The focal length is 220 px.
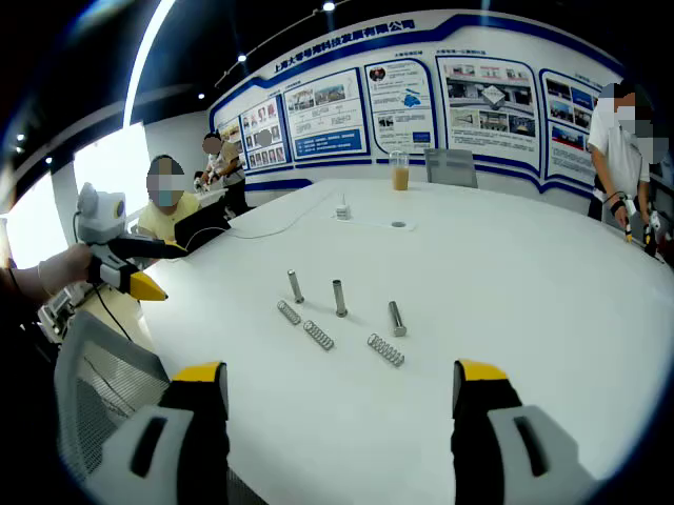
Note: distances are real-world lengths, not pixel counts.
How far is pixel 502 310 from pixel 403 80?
2267 mm

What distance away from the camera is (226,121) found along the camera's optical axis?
10.395 ft

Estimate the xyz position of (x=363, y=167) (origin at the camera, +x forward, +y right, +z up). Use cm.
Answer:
(237.8, 25.9, 105.9)

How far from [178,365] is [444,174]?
1.867 meters

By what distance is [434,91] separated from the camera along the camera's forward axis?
1.474 metres

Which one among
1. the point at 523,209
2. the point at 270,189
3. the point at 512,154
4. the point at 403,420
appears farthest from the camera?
the point at 270,189

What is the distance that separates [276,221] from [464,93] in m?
1.996

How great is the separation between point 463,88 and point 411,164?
39.37 inches

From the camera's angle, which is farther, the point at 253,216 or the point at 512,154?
the point at 512,154

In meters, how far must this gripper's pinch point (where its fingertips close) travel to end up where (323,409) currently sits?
0.116

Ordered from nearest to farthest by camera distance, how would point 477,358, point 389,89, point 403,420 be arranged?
point 403,420 < point 477,358 < point 389,89

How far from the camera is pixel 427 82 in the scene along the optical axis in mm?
1459

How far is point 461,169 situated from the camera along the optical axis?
1.478 metres

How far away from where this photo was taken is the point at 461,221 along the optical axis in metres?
0.553

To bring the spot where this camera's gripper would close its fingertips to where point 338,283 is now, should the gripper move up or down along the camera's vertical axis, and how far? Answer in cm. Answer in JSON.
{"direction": "up", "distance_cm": 3.1}

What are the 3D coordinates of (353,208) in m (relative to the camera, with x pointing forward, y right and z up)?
(0.735, 0.041, 0.173)

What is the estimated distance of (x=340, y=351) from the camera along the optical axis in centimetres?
25.8

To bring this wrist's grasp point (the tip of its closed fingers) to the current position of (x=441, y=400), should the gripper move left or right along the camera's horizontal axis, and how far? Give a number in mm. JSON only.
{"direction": "right", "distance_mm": 99}

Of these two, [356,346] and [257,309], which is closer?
[356,346]

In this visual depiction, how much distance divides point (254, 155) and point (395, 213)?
3.490m

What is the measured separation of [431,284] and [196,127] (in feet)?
17.049

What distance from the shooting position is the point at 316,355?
0.256 metres

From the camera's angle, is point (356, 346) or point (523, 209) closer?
point (356, 346)

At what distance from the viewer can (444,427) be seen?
0.492 ft

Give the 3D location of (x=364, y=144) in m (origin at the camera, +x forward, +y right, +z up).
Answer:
(2.206, 0.261, 1.277)

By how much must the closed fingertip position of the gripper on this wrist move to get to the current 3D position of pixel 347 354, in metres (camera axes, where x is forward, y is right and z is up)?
(0.128, 0.003, -0.053)

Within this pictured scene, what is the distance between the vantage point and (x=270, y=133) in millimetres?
2825
